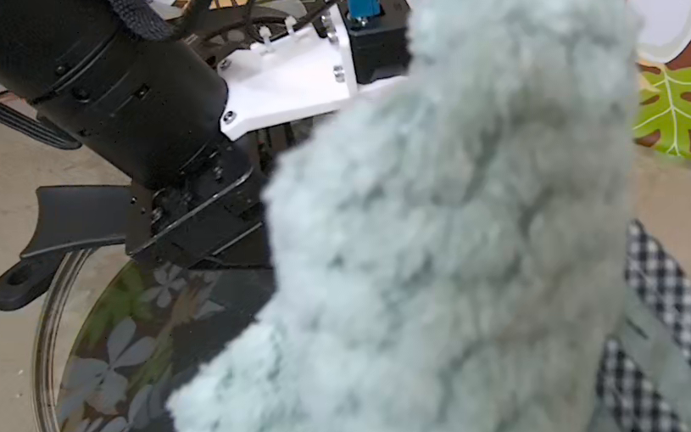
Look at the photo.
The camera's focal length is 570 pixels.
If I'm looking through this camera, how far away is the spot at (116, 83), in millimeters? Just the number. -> 230
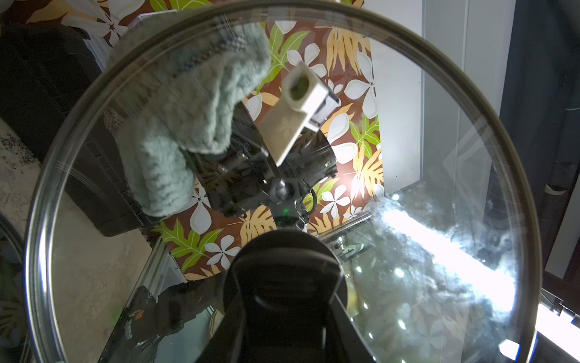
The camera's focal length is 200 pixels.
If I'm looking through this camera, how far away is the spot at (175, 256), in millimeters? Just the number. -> 772
